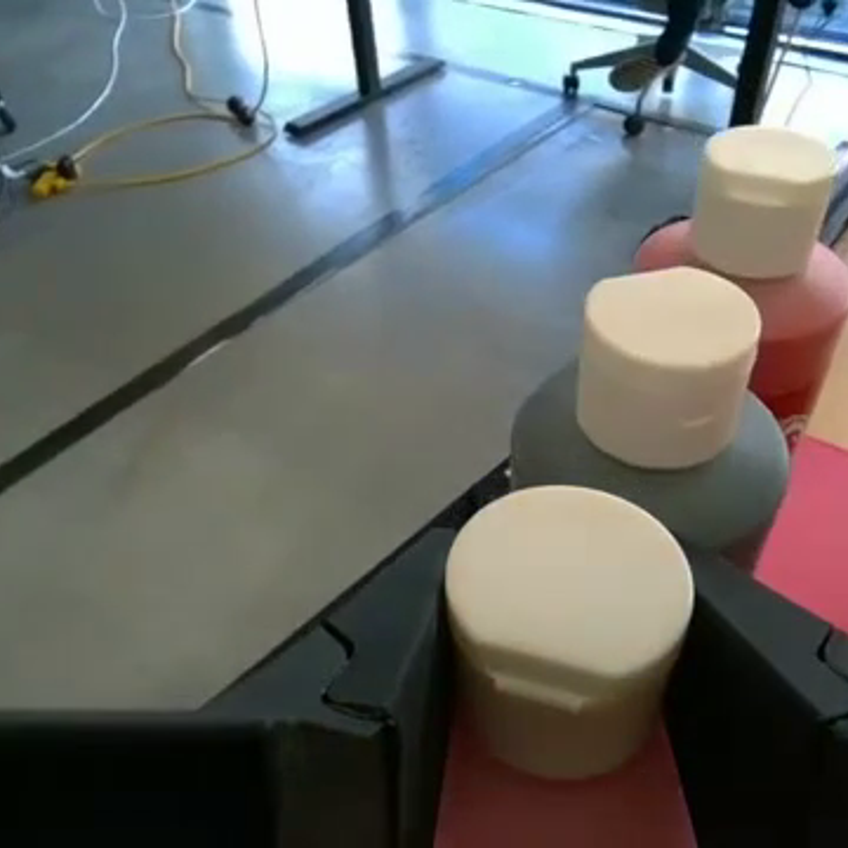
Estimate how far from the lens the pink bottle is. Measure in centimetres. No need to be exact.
16cm

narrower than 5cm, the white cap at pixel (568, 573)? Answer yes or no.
yes

